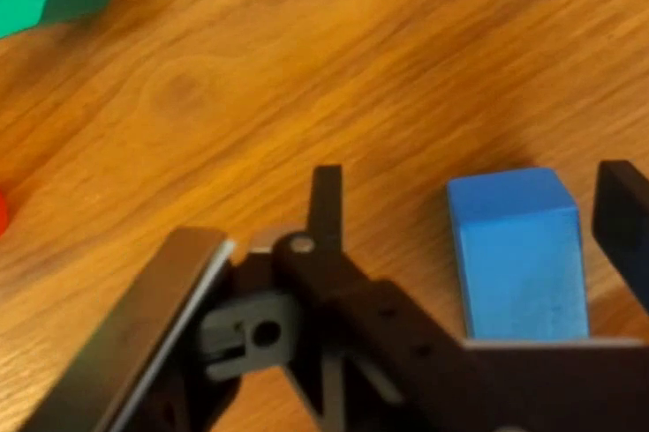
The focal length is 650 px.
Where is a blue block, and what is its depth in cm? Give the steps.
Pixel: (522, 271)
Opposite edges: (459, 267), (582, 249)
Size in pixels = sqrt((582 - 459)**2 + (267 - 249)**2) = 124 px
Physical size ~ 3.0 cm
Distance = focal length * physical size / size in pixels = 650 * 3.0 / 124 = 15.7 cm
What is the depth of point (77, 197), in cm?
21.0
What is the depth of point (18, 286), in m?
0.220
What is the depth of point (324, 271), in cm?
11.2
